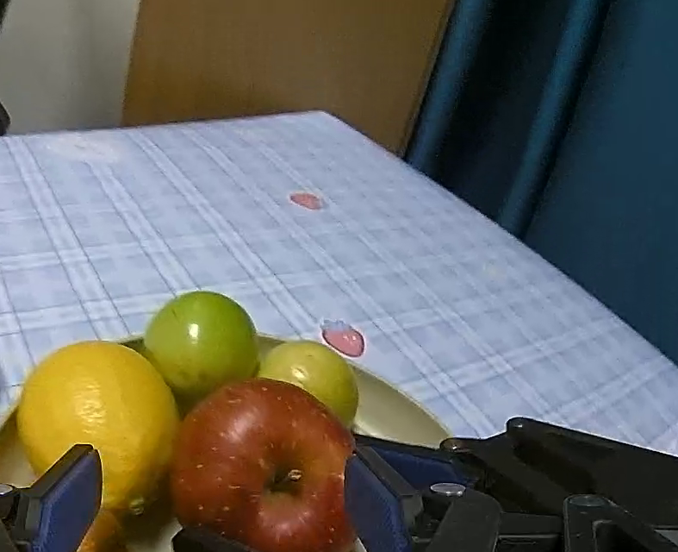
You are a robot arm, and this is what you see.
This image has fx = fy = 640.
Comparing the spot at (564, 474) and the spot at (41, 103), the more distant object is the spot at (41, 103).
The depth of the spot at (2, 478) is 17.8 cm.
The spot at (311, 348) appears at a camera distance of 24.2 cm.
